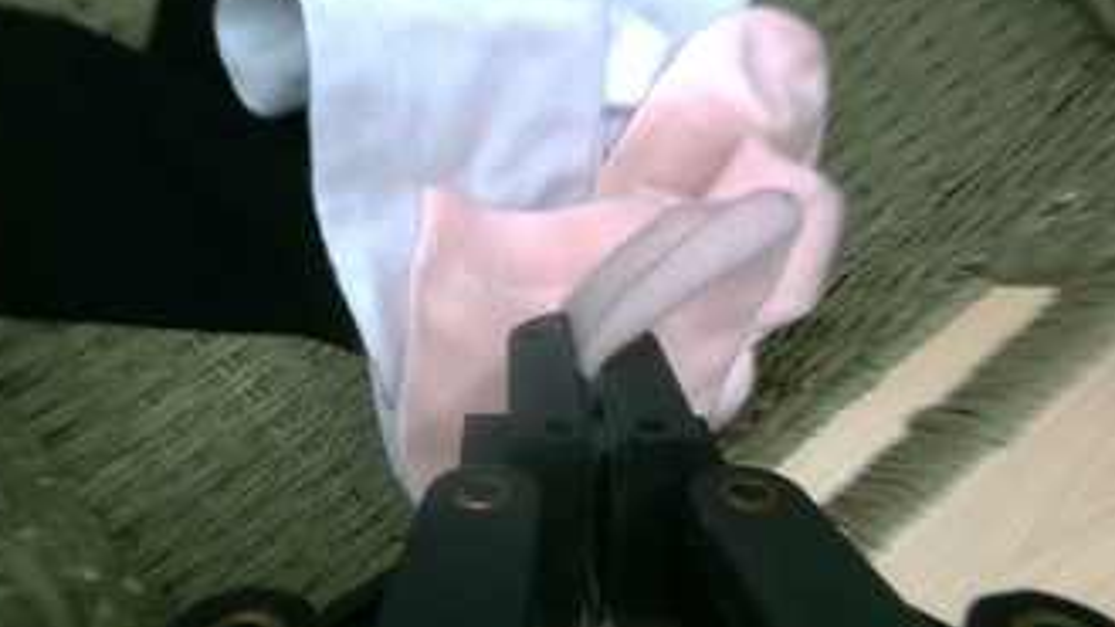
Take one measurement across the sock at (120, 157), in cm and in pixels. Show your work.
True span ≈ 7.4 cm
Endpoints: (105, 321), (131, 51)
Span in the image = √((131 − 105)² + (321 − 51)²) = 271 px
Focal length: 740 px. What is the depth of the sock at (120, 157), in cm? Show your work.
Depth = focal length × true span ÷ span in the image = 740 × 7.4 ÷ 271 = 20.2 cm
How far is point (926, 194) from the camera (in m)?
0.26
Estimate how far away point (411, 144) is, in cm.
16.7
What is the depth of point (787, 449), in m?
0.18
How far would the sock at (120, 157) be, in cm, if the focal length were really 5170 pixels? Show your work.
Depth = focal length × true span ÷ span in the image = 5170 × 7.4 ÷ 271 = 141.2 cm
